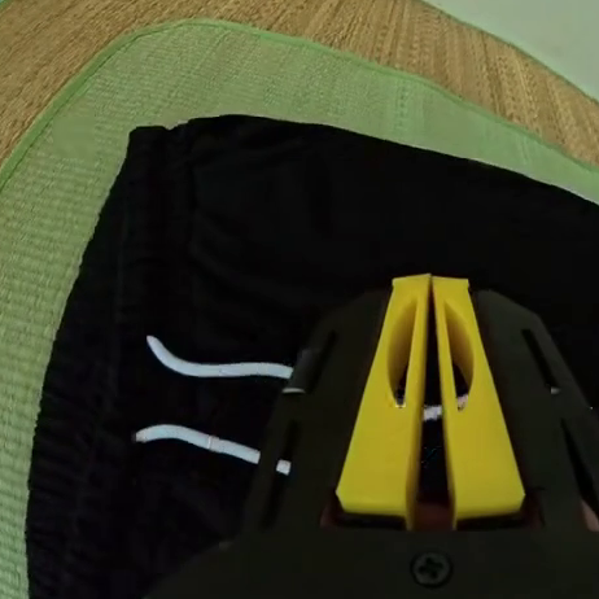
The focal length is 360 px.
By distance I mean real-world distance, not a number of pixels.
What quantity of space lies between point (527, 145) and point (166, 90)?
0.446 metres

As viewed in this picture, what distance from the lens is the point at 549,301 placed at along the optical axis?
28.8cm

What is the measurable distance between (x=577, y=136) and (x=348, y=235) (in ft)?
1.694

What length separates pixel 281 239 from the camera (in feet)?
0.879

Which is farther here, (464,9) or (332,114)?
(464,9)

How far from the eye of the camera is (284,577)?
5.1 cm

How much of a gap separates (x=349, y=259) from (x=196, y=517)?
197 millimetres

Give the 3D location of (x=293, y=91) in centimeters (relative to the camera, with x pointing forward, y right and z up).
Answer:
(34.9, -1.9, 21.0)

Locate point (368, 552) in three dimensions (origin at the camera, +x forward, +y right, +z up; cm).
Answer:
(5.0, 0.8, -4.0)

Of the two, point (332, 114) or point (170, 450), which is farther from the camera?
point (332, 114)

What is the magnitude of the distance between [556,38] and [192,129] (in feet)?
2.373

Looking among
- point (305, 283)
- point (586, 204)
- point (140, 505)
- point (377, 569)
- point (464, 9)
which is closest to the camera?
point (377, 569)

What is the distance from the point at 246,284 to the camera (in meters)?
0.252

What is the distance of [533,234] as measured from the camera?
1.029 feet

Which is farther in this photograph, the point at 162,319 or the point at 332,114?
the point at 332,114

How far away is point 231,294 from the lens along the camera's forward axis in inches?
9.78

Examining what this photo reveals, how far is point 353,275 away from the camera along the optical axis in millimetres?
266

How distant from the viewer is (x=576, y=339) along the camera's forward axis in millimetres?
277

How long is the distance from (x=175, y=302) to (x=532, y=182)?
380 mm

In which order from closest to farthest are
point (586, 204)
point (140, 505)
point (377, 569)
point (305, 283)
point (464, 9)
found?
point (377, 569)
point (140, 505)
point (305, 283)
point (586, 204)
point (464, 9)

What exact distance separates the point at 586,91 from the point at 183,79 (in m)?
0.815

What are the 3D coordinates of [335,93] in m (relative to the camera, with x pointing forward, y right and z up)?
(0.360, 0.025, 0.218)

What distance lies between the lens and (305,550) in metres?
0.054
